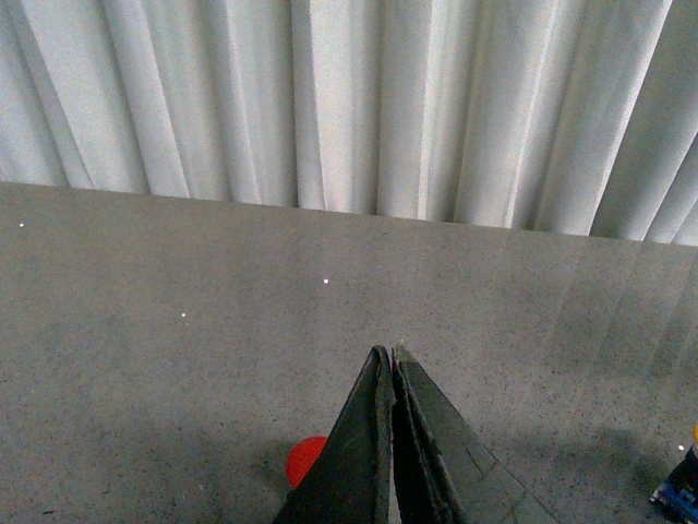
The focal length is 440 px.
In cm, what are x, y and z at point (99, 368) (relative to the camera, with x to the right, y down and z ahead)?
(-24.8, 10.0, 43.0)

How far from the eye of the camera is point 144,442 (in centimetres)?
36.0

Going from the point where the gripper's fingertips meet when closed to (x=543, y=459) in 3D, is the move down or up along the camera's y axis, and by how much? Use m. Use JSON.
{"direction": "down", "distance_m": 0.133}

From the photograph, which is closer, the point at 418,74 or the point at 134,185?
the point at 418,74

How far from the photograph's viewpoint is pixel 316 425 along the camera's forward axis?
37.6 cm

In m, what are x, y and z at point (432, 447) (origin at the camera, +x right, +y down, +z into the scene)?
(0.013, 0.028, 0.068)

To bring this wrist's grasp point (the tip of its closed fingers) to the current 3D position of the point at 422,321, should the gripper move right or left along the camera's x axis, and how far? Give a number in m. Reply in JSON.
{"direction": "right", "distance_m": 0.076}

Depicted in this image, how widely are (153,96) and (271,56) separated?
18.9 cm

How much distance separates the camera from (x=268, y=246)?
646mm

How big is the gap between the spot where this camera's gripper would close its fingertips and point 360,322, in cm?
39.8

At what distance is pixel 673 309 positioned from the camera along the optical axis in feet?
1.723

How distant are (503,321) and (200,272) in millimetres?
388

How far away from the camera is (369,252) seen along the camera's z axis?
63.5cm

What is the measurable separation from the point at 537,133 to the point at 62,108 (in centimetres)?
71.6

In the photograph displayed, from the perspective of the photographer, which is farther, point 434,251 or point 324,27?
point 434,251

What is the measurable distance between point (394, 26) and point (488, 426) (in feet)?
1.602

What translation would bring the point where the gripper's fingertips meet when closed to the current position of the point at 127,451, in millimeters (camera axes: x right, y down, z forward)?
(-190, 128, 251)

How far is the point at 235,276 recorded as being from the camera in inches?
22.57

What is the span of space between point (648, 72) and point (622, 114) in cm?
5.8

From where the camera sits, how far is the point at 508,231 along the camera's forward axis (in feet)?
2.305

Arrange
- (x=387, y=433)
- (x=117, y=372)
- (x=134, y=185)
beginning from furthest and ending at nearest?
(x=134, y=185) > (x=117, y=372) > (x=387, y=433)

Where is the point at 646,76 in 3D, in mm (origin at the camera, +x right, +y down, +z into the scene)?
(388, -250, 562)

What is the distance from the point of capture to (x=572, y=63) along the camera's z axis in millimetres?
574

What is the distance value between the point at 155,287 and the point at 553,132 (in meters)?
0.593

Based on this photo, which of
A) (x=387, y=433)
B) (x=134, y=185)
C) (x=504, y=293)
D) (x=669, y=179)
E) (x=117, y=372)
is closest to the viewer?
(x=387, y=433)

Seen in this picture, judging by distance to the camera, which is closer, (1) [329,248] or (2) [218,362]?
(2) [218,362]

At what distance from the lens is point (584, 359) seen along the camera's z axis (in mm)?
447
